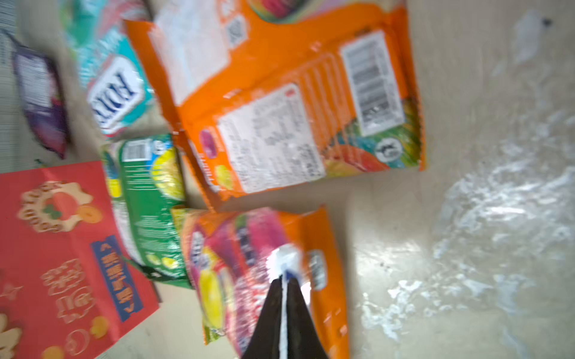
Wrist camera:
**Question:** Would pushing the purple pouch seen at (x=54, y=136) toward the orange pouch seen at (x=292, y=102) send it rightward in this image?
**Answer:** Yes.

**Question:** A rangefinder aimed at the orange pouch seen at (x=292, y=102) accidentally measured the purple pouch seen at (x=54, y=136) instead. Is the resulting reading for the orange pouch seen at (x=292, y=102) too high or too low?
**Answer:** Too high.

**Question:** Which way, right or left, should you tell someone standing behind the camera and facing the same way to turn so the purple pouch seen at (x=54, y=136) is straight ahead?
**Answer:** Left.

